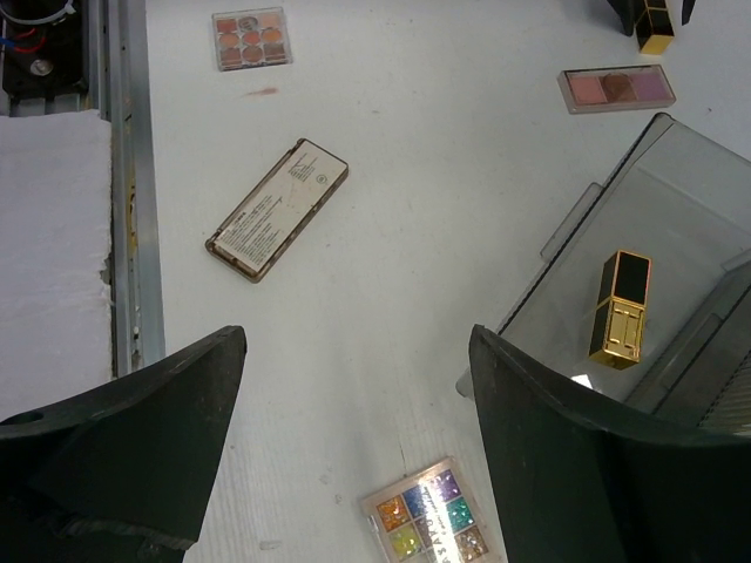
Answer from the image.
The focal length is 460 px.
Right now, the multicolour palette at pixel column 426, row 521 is 0.210m from the gripper tips.
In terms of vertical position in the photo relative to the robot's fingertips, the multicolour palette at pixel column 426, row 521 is further down.
